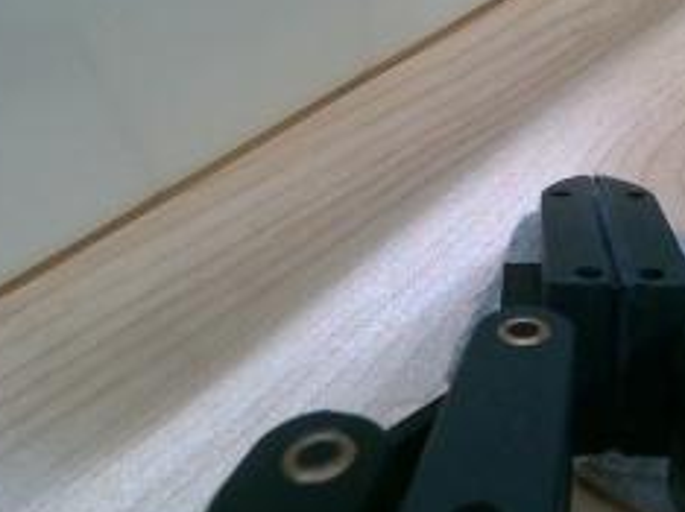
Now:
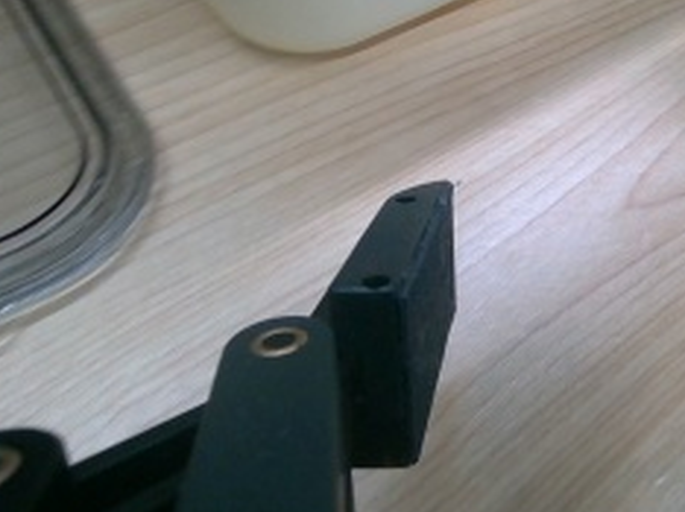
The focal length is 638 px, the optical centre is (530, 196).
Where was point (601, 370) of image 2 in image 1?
out of view
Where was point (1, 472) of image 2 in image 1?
on the gripper
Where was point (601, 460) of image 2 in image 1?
out of view
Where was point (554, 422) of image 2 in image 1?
out of view
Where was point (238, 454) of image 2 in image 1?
on the gripper
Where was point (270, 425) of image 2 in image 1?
on the gripper
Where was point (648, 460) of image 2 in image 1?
out of view
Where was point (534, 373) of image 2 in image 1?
out of view
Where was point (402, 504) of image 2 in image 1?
out of view
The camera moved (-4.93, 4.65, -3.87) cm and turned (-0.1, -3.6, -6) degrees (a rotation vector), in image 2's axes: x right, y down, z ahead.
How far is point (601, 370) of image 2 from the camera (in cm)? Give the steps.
In image 1: out of view, so can't triangulate
Estimated depth ≈ 12.4 cm
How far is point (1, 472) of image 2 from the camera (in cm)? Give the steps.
In image 1: it moves with the camera, so can't triangulate
Estimated depth ≈ 5.0 cm
